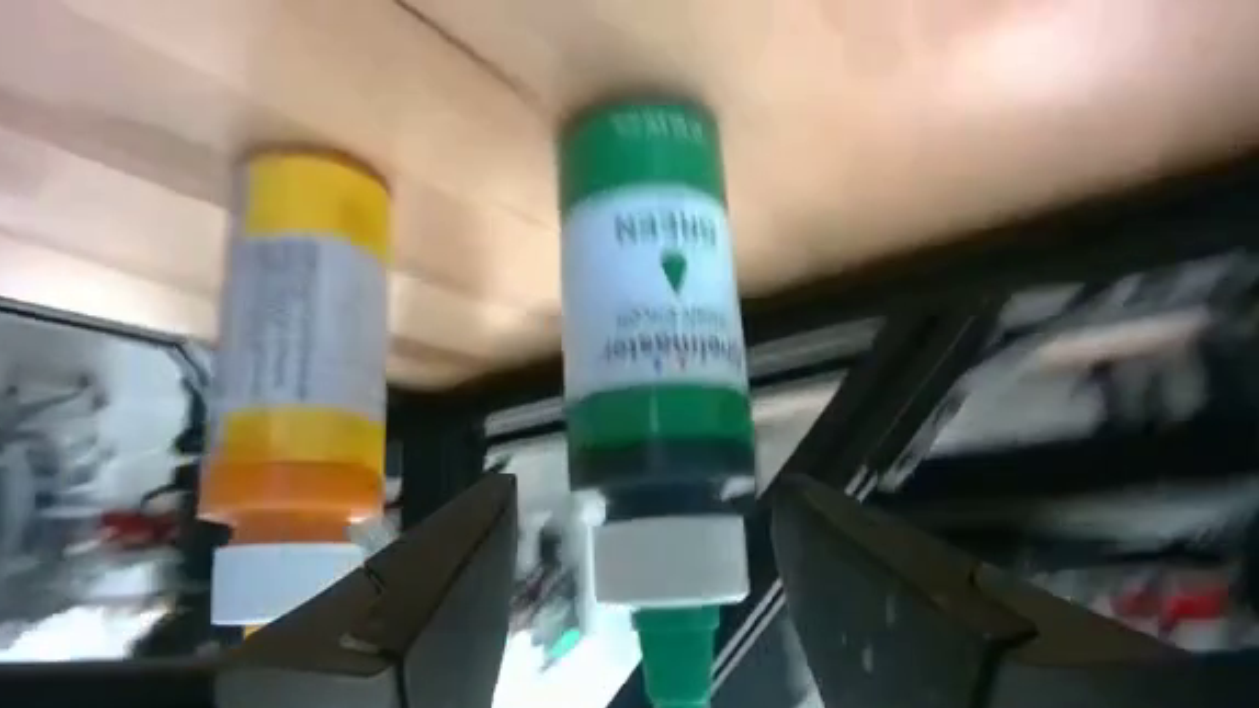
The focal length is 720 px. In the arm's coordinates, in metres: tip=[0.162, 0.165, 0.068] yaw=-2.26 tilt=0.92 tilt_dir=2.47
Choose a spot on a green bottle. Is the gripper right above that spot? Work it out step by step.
Green bottle: at (650, 375)
Where the gripper would land: (639, 72)
Error right in the picture ~ 0.000 m
Error up in the picture ~ -0.009 m
Picture right, in the arm's axes = (cos(yaw), sin(yaw)) = (cos(-2.26), sin(-2.26)) = (-0.636, -0.772)
Picture up, in the arm's axes = (-sin(yaw), cos(yaw)) = (0.772, -0.636)
Move = error right * picture right + error up * picture up = 0.000 * (-0.636, -0.772) + (-0.009) * (0.772, -0.636) = (-0.007, 0.006) m
New position = tip + move = (0.162, 0.165) + (-0.007, 0.006) = (0.155, 0.171) m
Distance to move = sqrt((-0.007)**2 + 0.006**2) = 0.009 m
Lined up (within 0.02 m)? 0.009 < 0.02, so yes
